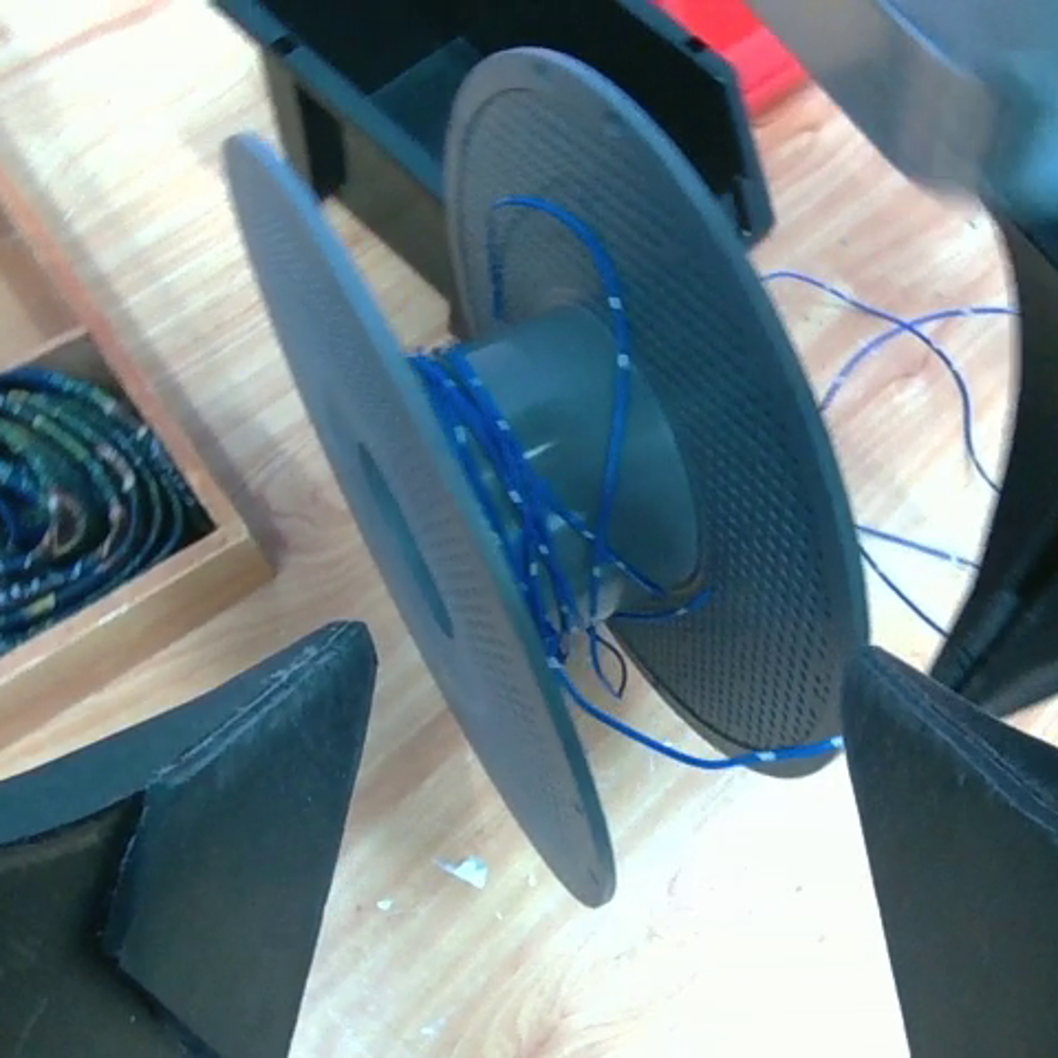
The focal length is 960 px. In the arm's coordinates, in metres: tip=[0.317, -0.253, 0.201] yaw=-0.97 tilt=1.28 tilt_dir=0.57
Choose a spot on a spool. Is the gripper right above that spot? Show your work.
Spool: pixel (732, 516)
Going straight down, the gripper lands at: (544, 808)
Gap right in the picture ≈ 0.032 m
Gap up in the picture ≈ 0.046 m
Picture right, in the arm's axes = (cos(yaw), sin(yaw)) = (cos(-0.97), sin(-0.97)) = (0.565, -0.825)
Picture up, in the arm's axes = (-sin(yaw), cos(yaw)) = (0.825, 0.565)
Move = gap right × picture right + gap up × picture up = 0.032 × (0.565, -0.825) + 0.046 × (0.825, 0.565) = (0.056, 0.000) m
Target = tip + move = (0.317, -0.253) + (0.056, 0.000) = (0.373, -0.253) m
Distance to move = √(0.056² + 0.000²) = 0.056 m
Lined up (within 0.02 m)? 0.056 ≥ 0.02, so no
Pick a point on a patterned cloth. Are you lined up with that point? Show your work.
Patterned cloth: pixel (5, 494)
Going straight down, the gripper lands at: (544, 808)
Gap right in the picture ≈ -0.161 m
Gap up in the picture ≈ 0.070 m
Picture right, in the arm's axes = (cos(yaw), sin(yaw)) = (cos(-0.97), sin(-0.97)) = (0.565, -0.825)
Picture up, in the arm's axes = (-sin(yaw), cos(yaw)) = (0.825, 0.565)
Move = gap right × picture right + gap up × picture up = -0.161 × (0.565, -0.825) + 0.070 × (0.825, 0.565) = (-0.033, 0.172) m
Target = tip + move = (0.317, -0.253) + (-0.033, 0.172) = (0.284, -0.081) m
Distance to move = √((-0.033)² + 0.172²) = 0.175 m
Lined up (within 0.02 m)? 0.175 ≥ 0.02, so no
